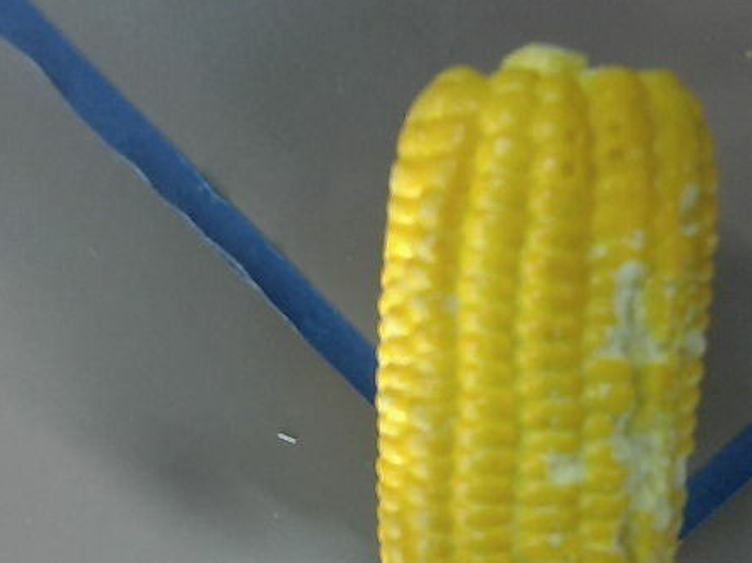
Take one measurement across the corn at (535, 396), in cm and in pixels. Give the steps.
Real size ≈ 4.6 cm
Opposite edges: (379, 383), (694, 411)
Size in the image = √((694 - 379)² + (411 - 383)²) = 316 px
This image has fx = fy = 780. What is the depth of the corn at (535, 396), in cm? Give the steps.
Distance from the camera = focal length × real size / size in the image = 780 × 4.6 / 316 = 11.4 cm
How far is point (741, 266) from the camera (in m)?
0.174
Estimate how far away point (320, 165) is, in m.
0.173
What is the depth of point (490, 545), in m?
0.111
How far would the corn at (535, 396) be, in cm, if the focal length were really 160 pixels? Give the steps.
Distance from the camera = focal length × real size / size in the image = 160 × 4.6 / 316 = 2.3 cm
